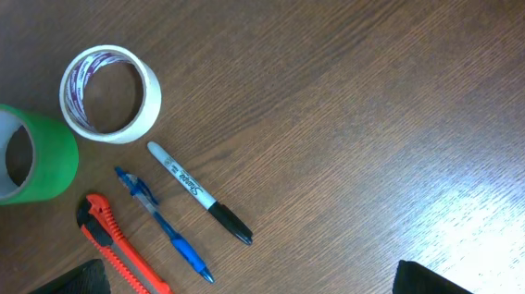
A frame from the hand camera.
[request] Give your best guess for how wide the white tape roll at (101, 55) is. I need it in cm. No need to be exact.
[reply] About 9 cm, judging by the image.
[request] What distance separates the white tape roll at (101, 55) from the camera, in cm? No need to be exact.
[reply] Roughly 29 cm from the viewpoint.
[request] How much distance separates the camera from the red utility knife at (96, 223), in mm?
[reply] Estimated at 289 mm.
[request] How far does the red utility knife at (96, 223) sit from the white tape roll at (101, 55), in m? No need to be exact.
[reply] I get 0.16 m.
